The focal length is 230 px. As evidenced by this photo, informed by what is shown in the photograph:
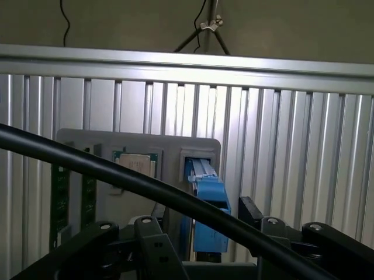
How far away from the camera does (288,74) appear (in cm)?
28.5

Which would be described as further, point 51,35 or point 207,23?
point 51,35

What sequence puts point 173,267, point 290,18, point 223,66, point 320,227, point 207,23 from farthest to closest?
point 290,18, point 207,23, point 223,66, point 320,227, point 173,267

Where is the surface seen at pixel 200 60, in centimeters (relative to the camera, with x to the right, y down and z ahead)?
(1.6, -10.2, 28.4)

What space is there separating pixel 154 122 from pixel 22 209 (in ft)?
0.695

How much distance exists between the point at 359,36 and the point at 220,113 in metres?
1.229

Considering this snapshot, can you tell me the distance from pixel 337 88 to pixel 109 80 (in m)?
0.285

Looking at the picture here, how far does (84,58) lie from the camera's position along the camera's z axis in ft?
0.937

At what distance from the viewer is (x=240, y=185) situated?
11.49 inches

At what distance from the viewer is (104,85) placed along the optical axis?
0.947ft

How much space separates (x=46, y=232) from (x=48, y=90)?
0.188 metres

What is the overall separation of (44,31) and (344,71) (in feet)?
4.267

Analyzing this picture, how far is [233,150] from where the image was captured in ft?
0.949

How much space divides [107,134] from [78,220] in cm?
11.6

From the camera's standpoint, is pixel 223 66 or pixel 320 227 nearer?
pixel 320 227

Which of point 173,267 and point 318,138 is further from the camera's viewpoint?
point 318,138

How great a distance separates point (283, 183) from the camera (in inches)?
11.45

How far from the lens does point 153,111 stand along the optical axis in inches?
11.38

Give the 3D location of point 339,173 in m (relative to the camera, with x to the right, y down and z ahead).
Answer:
(0.194, 0.040, 0.289)

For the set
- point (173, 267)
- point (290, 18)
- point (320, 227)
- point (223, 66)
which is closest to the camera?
point (173, 267)

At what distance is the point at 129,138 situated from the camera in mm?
285

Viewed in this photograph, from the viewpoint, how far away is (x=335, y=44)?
3.608 ft

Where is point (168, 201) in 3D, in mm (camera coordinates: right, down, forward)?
(-6, 19, 74)
